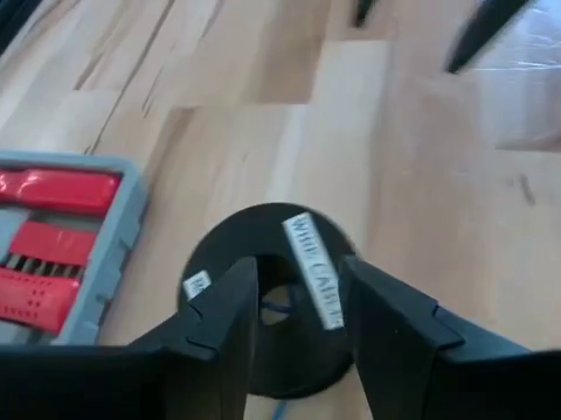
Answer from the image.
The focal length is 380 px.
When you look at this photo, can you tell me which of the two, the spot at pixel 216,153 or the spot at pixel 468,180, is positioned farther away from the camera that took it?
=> the spot at pixel 216,153
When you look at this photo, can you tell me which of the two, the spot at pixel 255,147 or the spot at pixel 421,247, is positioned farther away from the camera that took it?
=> the spot at pixel 255,147
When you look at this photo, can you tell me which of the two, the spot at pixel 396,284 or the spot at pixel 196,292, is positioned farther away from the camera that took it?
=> the spot at pixel 196,292
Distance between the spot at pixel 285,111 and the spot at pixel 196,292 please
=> 12.6 centimeters
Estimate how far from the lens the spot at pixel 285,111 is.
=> 22.1 centimeters
